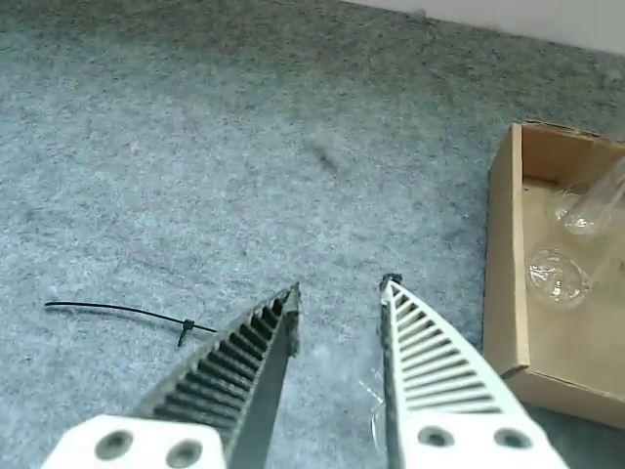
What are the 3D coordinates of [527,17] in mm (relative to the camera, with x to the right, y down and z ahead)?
(181, -183, 371)

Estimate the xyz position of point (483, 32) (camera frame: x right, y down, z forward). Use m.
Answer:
(0.146, -0.173, 0.379)

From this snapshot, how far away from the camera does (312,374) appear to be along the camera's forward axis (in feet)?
0.708

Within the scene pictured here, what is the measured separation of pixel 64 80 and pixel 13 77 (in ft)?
0.126

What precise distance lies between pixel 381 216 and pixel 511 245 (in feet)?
0.254

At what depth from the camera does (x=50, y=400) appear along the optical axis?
0.204 metres

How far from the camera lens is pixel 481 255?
0.257 meters

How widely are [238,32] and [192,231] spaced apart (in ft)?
0.631

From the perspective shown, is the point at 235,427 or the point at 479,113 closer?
the point at 235,427

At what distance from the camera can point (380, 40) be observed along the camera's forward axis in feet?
1.195

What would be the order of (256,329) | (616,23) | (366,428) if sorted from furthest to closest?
(616,23), (366,428), (256,329)

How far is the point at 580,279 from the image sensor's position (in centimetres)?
25.0

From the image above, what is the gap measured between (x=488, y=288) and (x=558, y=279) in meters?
0.046

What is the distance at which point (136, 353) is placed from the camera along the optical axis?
0.713ft

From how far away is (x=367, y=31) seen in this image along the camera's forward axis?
1.214 feet

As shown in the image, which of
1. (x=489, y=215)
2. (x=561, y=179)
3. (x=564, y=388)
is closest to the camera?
(x=564, y=388)

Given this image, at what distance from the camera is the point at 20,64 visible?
32.6 centimetres

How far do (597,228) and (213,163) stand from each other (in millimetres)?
242

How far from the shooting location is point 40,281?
235mm

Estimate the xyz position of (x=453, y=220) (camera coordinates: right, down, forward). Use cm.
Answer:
(8.6, -0.9, 26.9)

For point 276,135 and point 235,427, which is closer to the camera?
point 235,427

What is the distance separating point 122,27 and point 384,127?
22.8 centimetres

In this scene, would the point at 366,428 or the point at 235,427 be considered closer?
the point at 235,427
